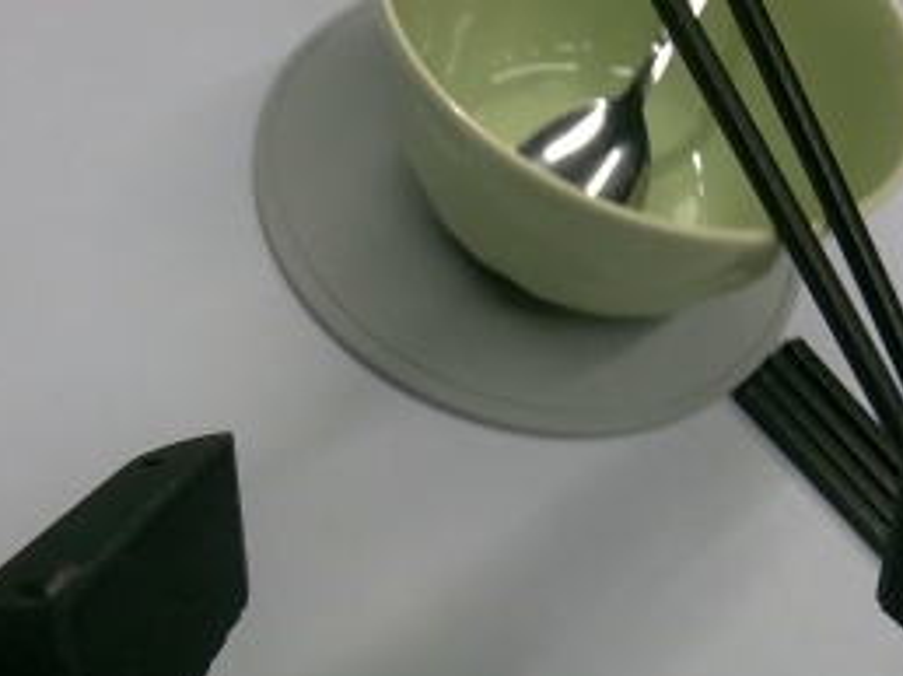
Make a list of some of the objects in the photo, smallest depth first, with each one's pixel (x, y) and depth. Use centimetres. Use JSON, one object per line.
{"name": "metal spoon", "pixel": [603, 145], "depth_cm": 18.1}
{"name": "gray round coaster", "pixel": [348, 225], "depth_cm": 19.5}

